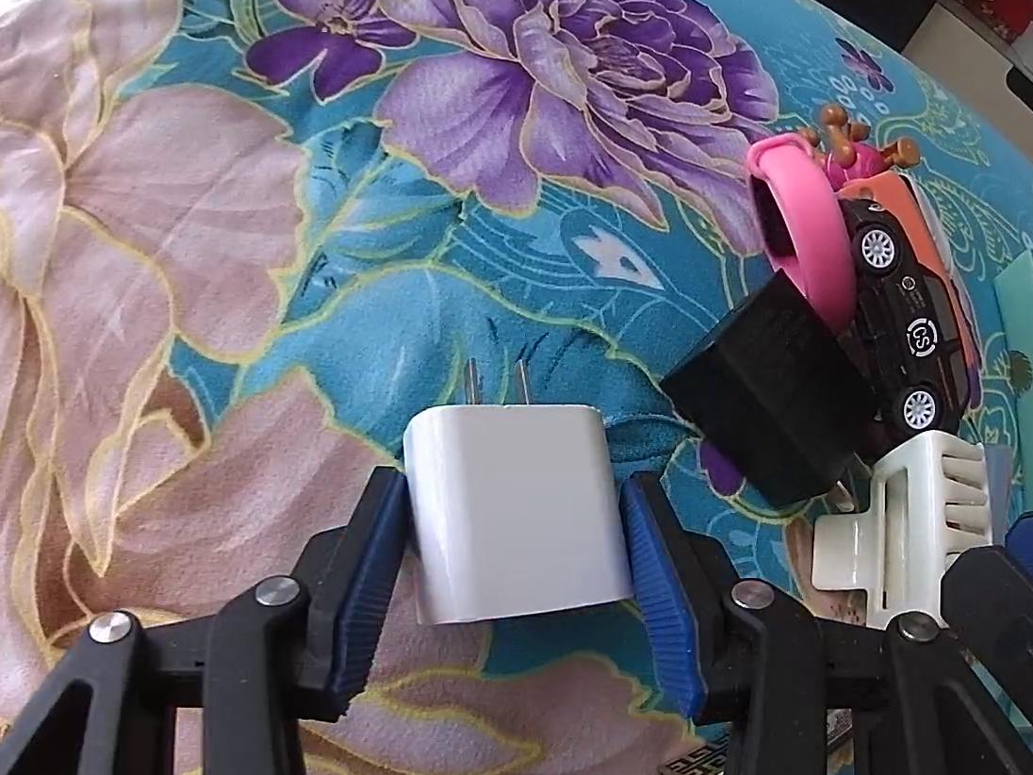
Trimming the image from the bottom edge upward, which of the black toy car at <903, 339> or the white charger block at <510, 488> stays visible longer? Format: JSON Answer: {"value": "the black toy car"}
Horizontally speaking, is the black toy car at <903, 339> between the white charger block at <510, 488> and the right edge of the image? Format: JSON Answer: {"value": "yes"}
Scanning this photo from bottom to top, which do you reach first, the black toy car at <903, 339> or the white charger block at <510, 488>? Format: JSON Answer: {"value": "the white charger block"}
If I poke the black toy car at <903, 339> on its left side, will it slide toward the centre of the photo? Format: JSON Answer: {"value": "no"}
